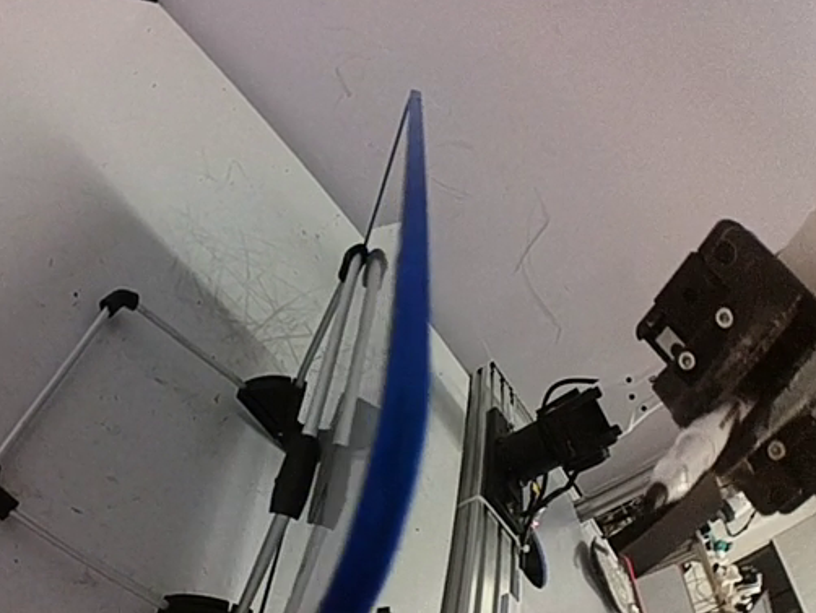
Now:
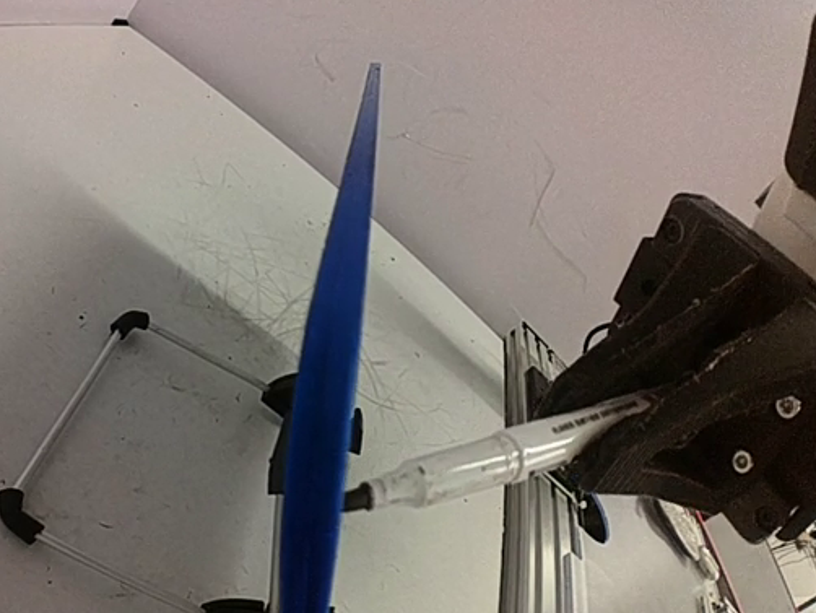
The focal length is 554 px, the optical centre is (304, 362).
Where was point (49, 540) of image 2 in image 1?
[22, 517]
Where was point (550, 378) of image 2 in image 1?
[509, 420]
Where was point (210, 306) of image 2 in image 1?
[200, 302]
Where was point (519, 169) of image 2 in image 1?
[514, 214]
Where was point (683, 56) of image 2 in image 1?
[693, 133]
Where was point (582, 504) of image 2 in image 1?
[525, 548]
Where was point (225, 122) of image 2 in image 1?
[236, 118]
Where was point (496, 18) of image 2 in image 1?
[520, 64]
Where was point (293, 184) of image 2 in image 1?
[293, 191]
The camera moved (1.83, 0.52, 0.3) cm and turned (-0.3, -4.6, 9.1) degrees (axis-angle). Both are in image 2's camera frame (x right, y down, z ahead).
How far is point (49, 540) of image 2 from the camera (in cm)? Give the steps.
Match in image 1: (22, 517)
Lens distortion: too large to triangulate
Estimated depth ≈ 21.2 cm
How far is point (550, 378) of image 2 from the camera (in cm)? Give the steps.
Match in image 1: (509, 420)
Lens distortion: too large to triangulate
Estimated depth ≈ 70.9 cm
